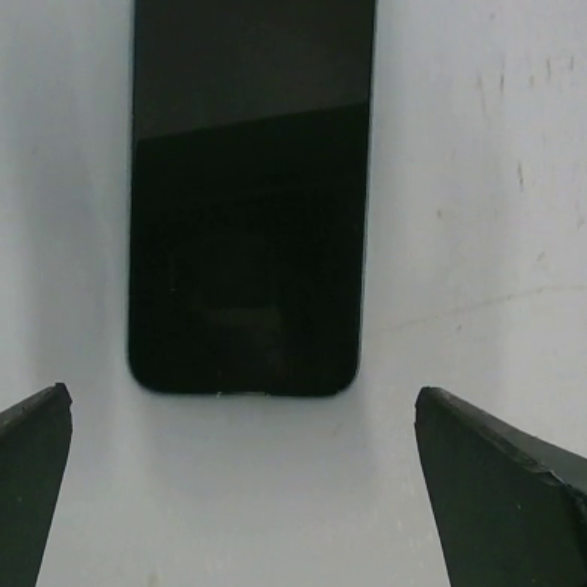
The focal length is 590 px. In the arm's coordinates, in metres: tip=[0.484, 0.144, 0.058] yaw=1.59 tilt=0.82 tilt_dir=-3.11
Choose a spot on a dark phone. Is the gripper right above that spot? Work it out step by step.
Dark phone: at (251, 59)
Going straight down, the gripper lands at: (245, 382)
Offset right in the image ≈ 0.003 m
Offset up in the image ≈ 0.094 m
Image right, in the arm's axes = (cos(yaw), sin(yaw)) = (cos(1.59), sin(1.59)) = (-0.019, 1.000)
Image up, in the arm's axes = (-sin(yaw), cos(yaw)) = (-1.000, -0.019)
Move = offset right × image right + offset up × image up = 0.003 × (-0.019, 1.000) + 0.094 × (-1.000, -0.019) = (-0.094, 0.001) m
Target = tip + move = (0.484, 0.144) + (-0.094, 0.001) = (0.390, 0.145) m
Distance to move = √((-0.094)² + 0.001²) = 0.094 m
Lined up (within 0.02 m)? 0.094 ≥ 0.02, so no
